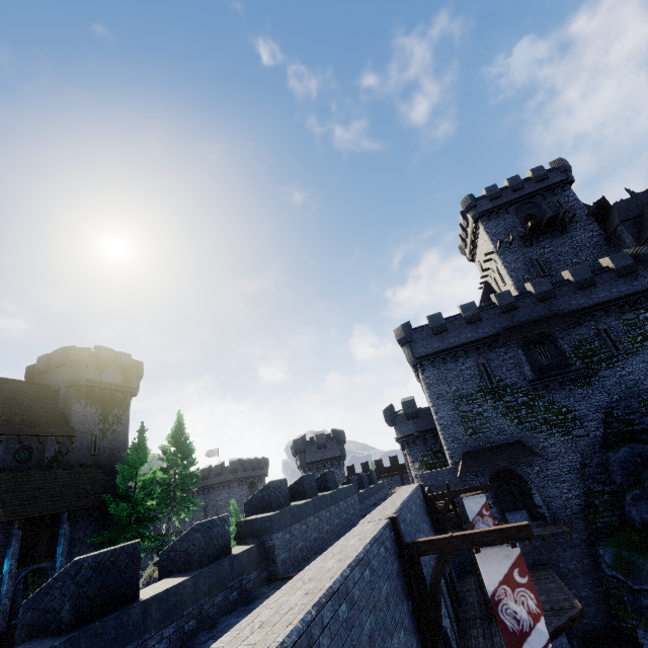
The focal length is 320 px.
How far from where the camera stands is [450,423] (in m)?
27.3

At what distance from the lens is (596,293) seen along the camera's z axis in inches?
1041

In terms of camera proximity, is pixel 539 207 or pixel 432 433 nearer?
pixel 432 433

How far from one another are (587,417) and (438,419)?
1058 cm

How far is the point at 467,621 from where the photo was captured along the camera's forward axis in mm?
17312

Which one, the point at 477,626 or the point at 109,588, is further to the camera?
the point at 477,626

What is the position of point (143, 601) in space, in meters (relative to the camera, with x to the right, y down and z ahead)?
(-3.37, 5.18, 6.04)

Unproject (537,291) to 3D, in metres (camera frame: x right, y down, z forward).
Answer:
(18.15, -2.80, 27.59)

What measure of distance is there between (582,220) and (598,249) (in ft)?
12.5

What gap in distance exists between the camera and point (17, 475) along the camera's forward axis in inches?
905

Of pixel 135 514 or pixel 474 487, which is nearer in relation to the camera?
pixel 474 487

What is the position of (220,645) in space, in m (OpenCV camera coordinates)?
(-1.13, 3.52, 3.54)

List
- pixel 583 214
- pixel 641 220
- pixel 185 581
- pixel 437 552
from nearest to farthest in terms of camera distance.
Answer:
1. pixel 185 581
2. pixel 437 552
3. pixel 641 220
4. pixel 583 214

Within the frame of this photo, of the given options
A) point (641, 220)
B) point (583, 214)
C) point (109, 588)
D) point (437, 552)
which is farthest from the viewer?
point (583, 214)

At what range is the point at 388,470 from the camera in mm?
42281

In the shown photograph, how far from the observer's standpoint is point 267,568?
9680mm

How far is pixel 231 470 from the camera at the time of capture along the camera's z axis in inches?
2057

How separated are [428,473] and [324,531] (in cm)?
1626

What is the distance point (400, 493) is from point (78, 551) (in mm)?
24967

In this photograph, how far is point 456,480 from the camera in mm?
25750

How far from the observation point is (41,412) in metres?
27.9

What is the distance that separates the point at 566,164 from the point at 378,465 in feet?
138

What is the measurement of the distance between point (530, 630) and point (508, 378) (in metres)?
22.2
